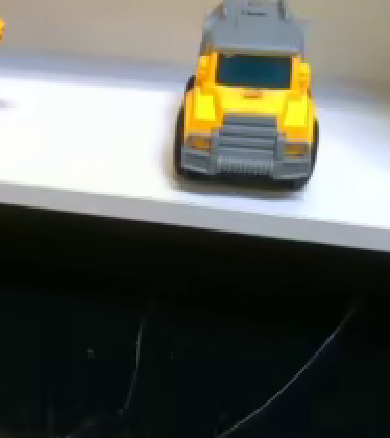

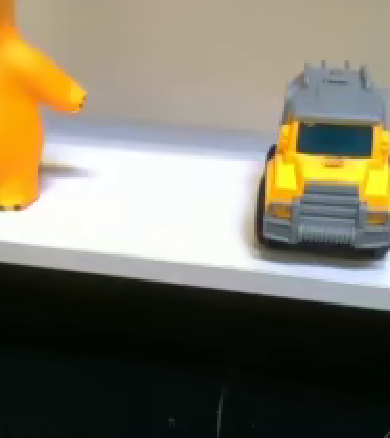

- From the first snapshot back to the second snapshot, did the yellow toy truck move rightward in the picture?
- yes
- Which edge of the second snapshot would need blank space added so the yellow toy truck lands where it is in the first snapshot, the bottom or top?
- bottom
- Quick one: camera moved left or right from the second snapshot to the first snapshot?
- right
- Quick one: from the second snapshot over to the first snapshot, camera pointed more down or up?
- down
